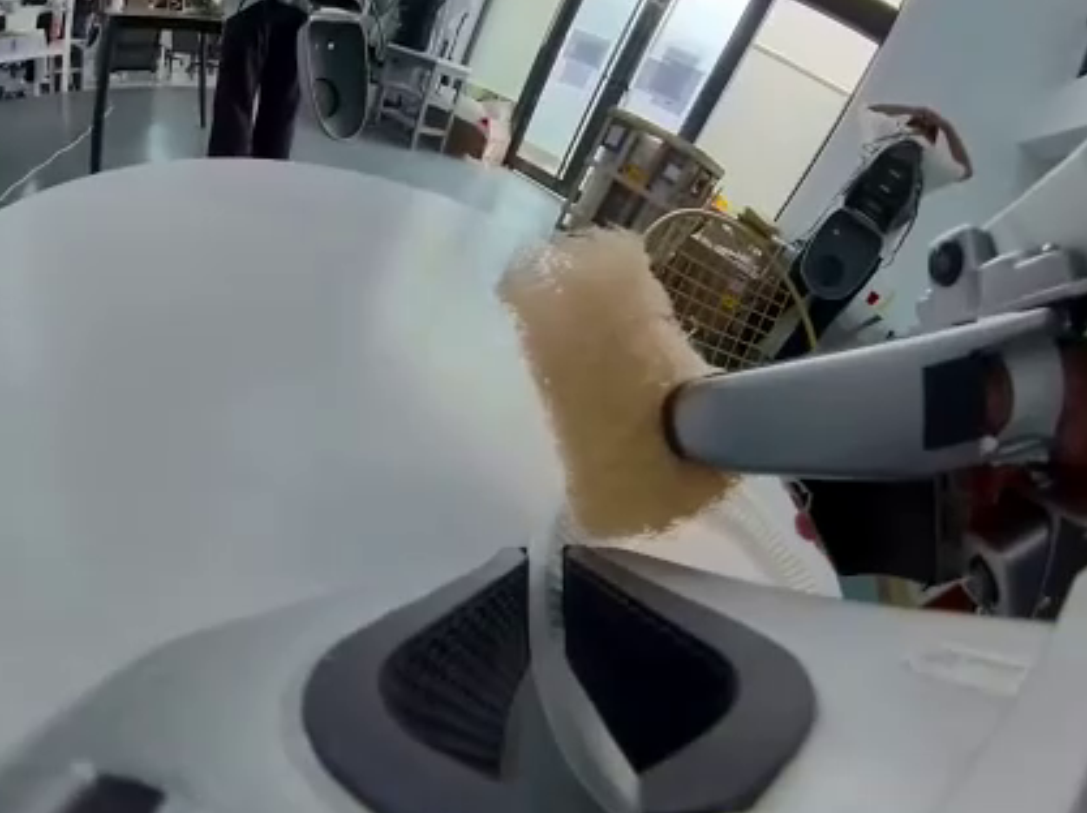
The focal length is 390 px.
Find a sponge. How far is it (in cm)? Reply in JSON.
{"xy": [608, 350], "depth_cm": 11.2}
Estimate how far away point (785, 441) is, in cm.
7.9
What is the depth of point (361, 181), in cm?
29.9
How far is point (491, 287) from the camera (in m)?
0.26
